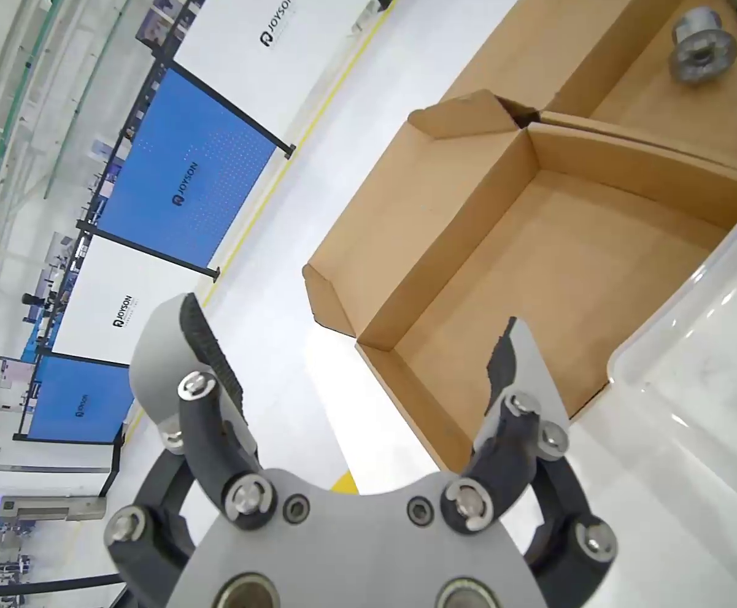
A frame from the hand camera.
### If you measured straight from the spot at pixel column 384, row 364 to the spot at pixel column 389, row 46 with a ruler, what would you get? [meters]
About 2.66 meters.

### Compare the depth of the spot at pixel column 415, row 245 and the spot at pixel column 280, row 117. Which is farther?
The spot at pixel column 280, row 117.

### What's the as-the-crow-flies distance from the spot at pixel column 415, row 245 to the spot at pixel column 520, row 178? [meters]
About 0.15 meters.

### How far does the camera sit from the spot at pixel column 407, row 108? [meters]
About 1.73 meters.

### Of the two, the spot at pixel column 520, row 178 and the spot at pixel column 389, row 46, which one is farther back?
The spot at pixel column 389, row 46.

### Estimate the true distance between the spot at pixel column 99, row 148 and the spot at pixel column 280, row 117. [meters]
About 1.89 meters.

